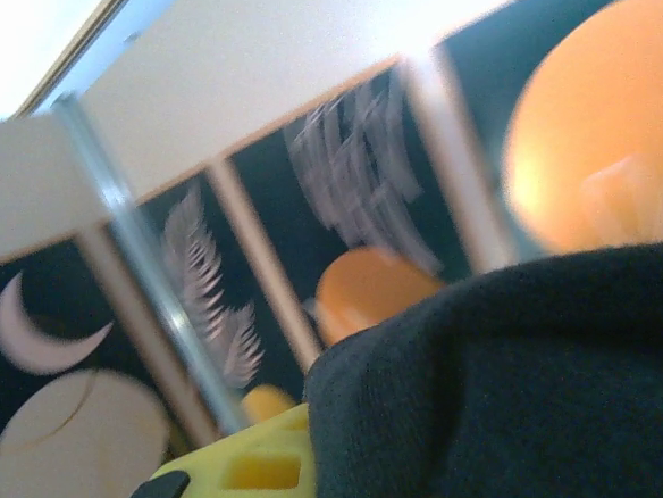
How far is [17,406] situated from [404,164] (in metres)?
0.650

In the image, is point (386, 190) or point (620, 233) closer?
point (620, 233)

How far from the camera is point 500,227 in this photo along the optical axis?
1.588ft

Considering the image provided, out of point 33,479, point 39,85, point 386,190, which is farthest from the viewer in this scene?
point 39,85

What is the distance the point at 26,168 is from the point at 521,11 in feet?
2.441

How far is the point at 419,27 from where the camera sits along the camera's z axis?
1.465 feet

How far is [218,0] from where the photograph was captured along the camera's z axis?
21.93 inches

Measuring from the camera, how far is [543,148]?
1.409 ft

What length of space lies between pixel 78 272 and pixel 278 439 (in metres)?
0.804

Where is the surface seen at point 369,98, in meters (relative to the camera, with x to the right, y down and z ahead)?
(0.043, -0.168, 0.504)

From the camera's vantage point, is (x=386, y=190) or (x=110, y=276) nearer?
(x=386, y=190)

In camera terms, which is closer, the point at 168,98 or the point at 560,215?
the point at 560,215

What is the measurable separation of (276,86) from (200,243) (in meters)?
0.323

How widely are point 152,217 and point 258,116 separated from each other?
33.3 cm

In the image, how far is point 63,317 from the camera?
2.381ft

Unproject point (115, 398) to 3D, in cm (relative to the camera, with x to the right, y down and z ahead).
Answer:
(-36.8, 25.4, 76.1)

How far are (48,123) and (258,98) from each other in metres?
0.429

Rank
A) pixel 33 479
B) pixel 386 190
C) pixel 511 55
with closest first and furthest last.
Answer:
pixel 511 55 < pixel 386 190 < pixel 33 479

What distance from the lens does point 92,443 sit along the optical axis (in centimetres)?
72.1

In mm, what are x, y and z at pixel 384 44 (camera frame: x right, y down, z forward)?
(55, -214, 472)

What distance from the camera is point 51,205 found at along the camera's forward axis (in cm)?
74.8

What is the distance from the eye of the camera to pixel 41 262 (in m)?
0.720

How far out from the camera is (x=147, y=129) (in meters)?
0.723
